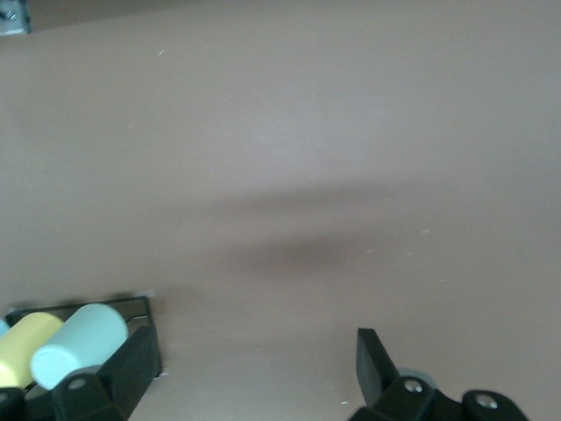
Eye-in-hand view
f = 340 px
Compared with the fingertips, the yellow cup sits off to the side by 297 mm left.
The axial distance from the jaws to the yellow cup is 236 mm.
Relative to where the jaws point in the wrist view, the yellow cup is 119 mm down.
